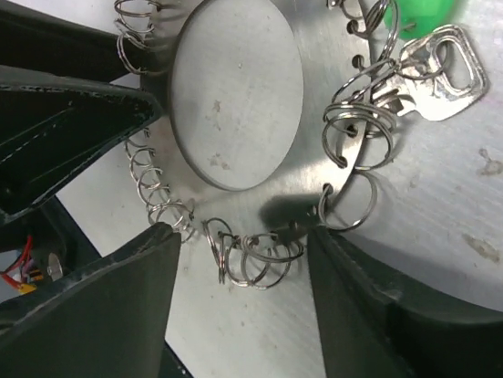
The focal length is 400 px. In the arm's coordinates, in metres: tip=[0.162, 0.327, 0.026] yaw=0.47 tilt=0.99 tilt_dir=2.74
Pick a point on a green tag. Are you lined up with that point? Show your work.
Green tag: pixel (421, 6)
Where the gripper would land if lowered vertically: (280, 219)
Offset right in the image ≈ 0.053 m
Offset up in the image ≈ 0.074 m
Image right, in the arm's axes = (cos(yaw), sin(yaw)) = (cos(0.47), sin(0.47)) = (0.892, 0.453)
Image up, in the arm's axes = (-sin(yaw), cos(yaw)) = (-0.453, 0.892)
Move = offset right × image right + offset up × image up = 0.053 × (0.892, 0.453) + 0.074 × (-0.453, 0.892) = (0.014, 0.090) m
Goal = tip + move = (0.162, 0.327) + (0.014, 0.090) = (0.176, 0.417) m
Length of the move = √(0.014² + 0.090²) = 0.091 m
Lined up (within 0.02 m)? 0.091 ≥ 0.02, so no
